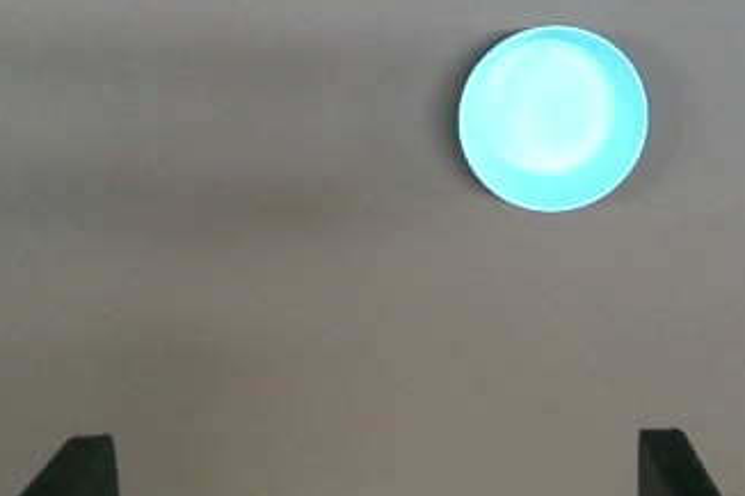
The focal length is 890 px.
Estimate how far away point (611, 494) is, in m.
0.654
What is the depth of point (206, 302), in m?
0.627
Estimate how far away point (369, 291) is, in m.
0.623
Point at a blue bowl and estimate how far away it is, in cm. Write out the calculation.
Pixel: (551, 120)
Endpoints: (458, 118), (647, 118)
Apparent size = 647 - 458 = 189 px
True size ≈ 12.2 cm
Depth = focal length * true size / apparent size = 890 * 12.2 / 189 = 57.4 cm
